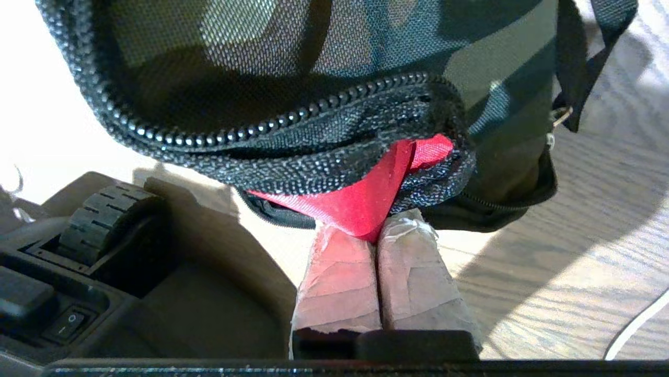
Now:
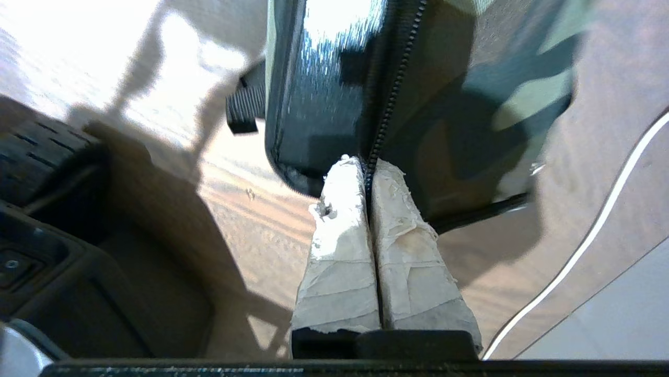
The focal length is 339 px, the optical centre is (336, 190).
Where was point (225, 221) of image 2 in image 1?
[270, 245]
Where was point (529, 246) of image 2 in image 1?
[624, 234]
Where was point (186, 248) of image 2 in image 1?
[247, 272]
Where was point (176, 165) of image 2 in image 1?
[216, 202]
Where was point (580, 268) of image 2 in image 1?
out of view
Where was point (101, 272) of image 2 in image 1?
[135, 318]
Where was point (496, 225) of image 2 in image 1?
[566, 215]
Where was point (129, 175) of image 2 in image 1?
[186, 216]
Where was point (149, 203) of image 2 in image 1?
[208, 237]
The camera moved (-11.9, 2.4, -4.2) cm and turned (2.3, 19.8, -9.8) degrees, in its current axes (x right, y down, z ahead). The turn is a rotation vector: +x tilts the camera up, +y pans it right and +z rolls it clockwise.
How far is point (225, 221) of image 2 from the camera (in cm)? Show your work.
Match in image 1: (270, 245)
Lens distortion: small
Corrected for the turn = (270, 245) rotated by (-2.3, -19.8, 9.8) degrees = (122, 243)
Disparity in x = 122 - 225 = -103 px
Pixels from centre = 122 - 336 = -214 px
Depth = (focal length · move right - pixels from centre · move ahead) / disparity = (339 · (-11.9) - (-214) · (-4.2)) / (-103) = (-4034.1 - 898.8) / (-103) = -4932.9 / (-103) = 47.9 cm
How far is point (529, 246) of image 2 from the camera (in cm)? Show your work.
Match in image 1: (624, 234)
Lens distortion: small
Corrected for the turn = (624, 234) rotated by (-2.3, -19.8, 9.8) degrees = (455, 270)
Disparity in x = 455 - 529 = -74 px
Pixels from centre = 455 - 336 = 119 px
Depth = (focal length · move right - pixels from centre · move ahead) / disparity = (339 · (-11.9) - 119 · (-4.2)) / (-74) = (-4034.1 - (-499.8)) / (-74) = -3534.3 / (-74) = 47.8 cm
